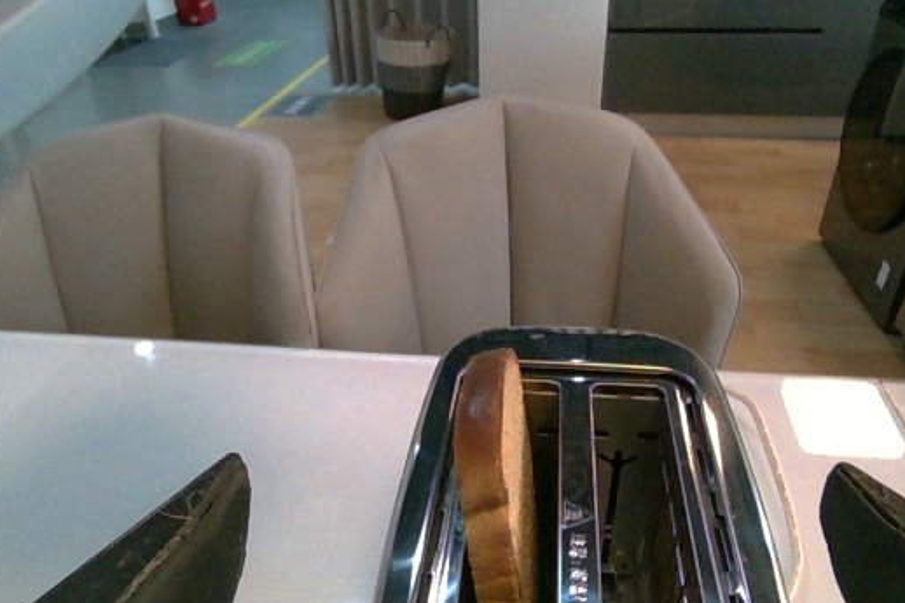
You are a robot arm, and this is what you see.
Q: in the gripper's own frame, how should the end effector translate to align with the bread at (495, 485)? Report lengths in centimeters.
0.2 to the left, then 10.6 down
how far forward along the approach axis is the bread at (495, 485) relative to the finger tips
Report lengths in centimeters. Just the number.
11.4
